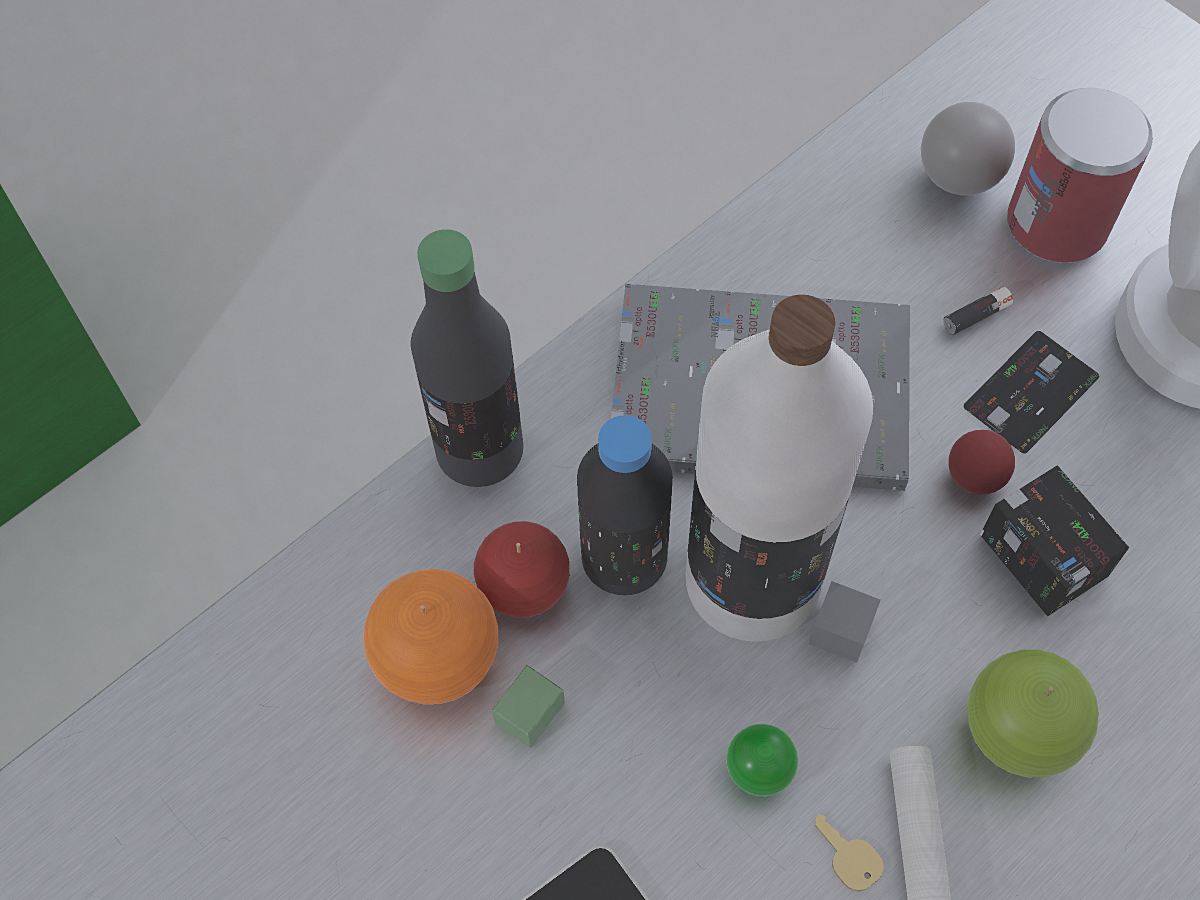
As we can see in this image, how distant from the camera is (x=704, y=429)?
797 millimetres

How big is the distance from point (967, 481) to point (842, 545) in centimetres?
9.1

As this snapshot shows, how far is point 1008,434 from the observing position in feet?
3.426

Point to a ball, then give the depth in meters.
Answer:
[981, 462], 0.991 meters

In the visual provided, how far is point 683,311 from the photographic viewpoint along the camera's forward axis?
107.4 centimetres

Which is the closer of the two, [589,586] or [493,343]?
[493,343]

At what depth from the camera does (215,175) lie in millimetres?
2326

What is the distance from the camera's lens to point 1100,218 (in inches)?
41.68

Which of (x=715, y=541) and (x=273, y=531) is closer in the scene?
(x=715, y=541)

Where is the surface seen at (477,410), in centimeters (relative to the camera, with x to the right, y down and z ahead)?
(-7.5, -2.4, 94.0)

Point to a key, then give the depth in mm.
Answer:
[851, 858], 912 mm

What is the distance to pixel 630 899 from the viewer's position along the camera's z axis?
0.898 m

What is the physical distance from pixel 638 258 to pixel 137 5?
94.6 centimetres

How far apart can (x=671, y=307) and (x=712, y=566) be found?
0.784 ft

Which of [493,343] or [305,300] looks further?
[305,300]

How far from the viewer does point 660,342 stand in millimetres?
1062

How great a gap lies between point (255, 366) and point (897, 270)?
1.272m

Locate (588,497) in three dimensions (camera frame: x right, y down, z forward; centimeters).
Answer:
(-0.7, 2.8, 89.6)

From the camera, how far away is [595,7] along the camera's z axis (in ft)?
8.107
